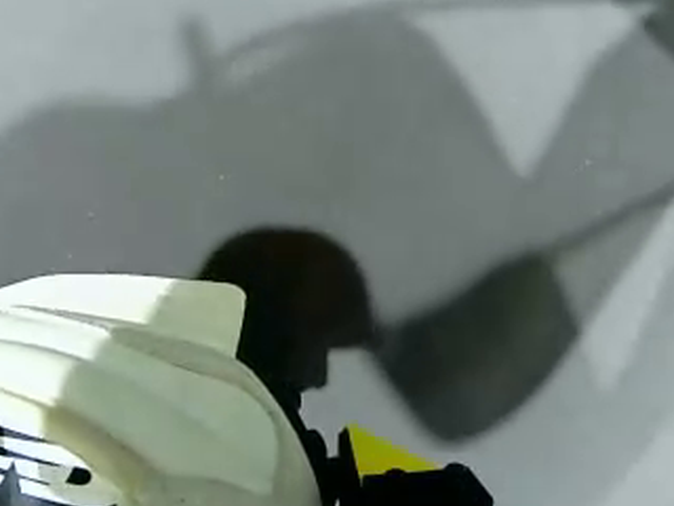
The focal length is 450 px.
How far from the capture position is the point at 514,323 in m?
0.20

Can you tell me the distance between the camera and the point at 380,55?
178 millimetres

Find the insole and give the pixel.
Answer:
[17,477]

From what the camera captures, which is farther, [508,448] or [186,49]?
[508,448]

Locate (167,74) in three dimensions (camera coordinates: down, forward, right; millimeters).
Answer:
(-71, 157, -66)

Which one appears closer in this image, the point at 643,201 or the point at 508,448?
the point at 508,448

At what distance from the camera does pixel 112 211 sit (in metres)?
0.15

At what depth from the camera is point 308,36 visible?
0.17 m

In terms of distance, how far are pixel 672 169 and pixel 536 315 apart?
6.01 inches

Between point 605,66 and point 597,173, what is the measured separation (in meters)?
0.07

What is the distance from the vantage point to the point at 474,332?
19.0cm

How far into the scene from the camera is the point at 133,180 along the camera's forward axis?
0.15 meters

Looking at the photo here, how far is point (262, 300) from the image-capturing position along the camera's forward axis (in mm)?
168

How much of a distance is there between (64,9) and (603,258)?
28.8 cm

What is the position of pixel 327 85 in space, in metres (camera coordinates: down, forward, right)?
(-0.068, 0.173, -0.004)

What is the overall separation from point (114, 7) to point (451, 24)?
0.15 m

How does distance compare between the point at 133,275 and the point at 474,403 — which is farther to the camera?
the point at 474,403

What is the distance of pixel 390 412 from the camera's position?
0.593 feet
